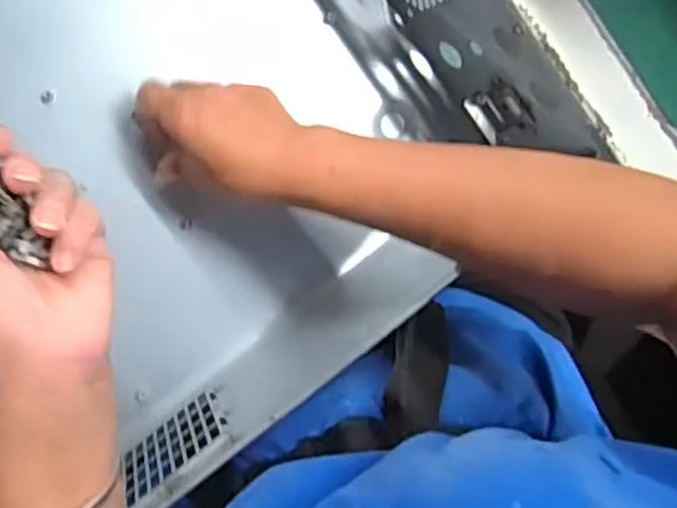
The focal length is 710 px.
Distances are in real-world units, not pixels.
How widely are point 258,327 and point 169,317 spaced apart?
0.06m

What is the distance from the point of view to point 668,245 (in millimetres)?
305

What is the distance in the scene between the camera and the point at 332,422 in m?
0.39

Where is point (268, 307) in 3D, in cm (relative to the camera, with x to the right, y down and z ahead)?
(-5.0, 3.3, 47.2)

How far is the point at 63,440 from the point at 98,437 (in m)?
0.01

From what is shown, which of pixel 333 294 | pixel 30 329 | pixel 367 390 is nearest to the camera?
pixel 30 329

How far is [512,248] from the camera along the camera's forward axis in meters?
0.34

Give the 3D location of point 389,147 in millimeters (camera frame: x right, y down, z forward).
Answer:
(22, -54, 354)

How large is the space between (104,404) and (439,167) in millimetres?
186

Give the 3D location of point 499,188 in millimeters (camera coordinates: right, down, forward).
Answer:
(68, -32, 333)

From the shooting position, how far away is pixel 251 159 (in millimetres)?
371

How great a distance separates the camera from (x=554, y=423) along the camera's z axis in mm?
428

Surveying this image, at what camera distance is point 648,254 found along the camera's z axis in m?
0.31

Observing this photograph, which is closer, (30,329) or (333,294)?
(30,329)

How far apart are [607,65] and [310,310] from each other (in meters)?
0.28

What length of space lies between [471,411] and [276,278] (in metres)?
0.15

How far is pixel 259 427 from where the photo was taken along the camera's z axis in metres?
0.38

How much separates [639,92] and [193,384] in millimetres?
382

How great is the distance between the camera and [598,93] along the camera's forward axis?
1.784ft

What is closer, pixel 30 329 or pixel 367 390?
pixel 30 329

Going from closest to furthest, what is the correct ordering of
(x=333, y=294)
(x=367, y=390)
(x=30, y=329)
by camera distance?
1. (x=30, y=329)
2. (x=367, y=390)
3. (x=333, y=294)

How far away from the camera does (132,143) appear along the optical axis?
43.8 centimetres
